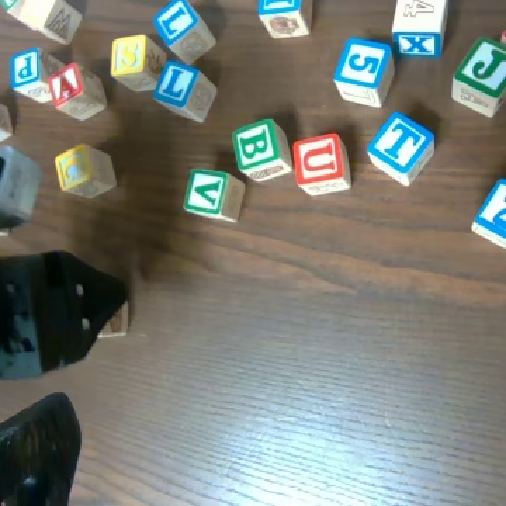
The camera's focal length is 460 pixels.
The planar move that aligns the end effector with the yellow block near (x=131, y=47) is 12.5 centimeters left and 6.9 centimeters up.
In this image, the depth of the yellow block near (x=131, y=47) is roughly 34.4 centimeters.
